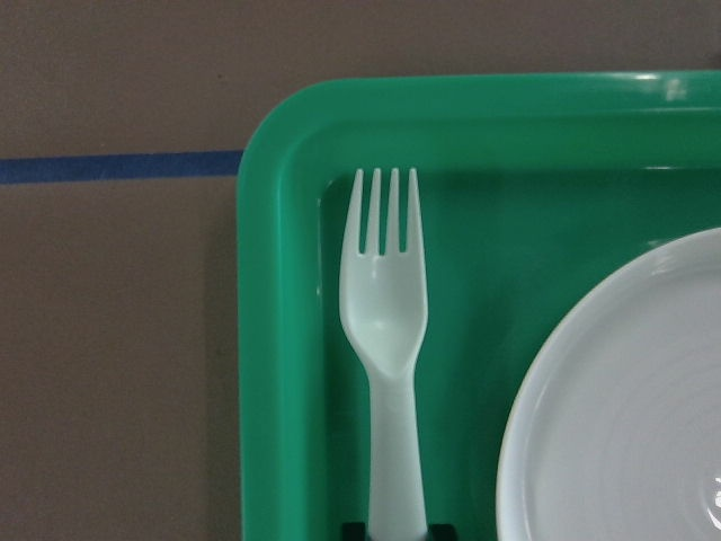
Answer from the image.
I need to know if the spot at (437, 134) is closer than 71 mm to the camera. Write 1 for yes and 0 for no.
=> 0
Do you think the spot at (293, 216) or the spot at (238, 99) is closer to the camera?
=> The spot at (293, 216).
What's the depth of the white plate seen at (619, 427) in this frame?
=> ~182 mm.
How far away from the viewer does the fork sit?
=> ~167 mm.
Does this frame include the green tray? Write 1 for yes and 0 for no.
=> 1
